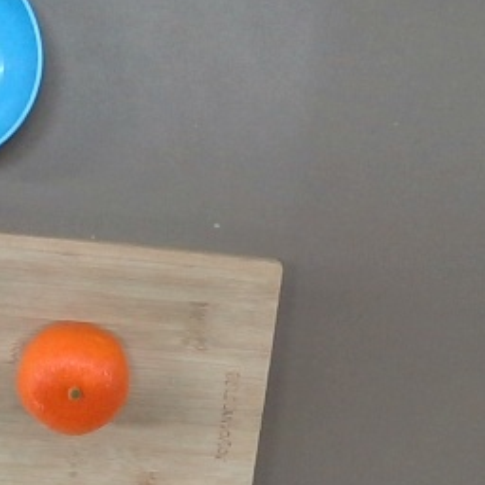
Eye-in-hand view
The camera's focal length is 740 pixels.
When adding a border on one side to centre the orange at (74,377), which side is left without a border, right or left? right
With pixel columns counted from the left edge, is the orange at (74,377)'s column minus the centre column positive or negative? negative
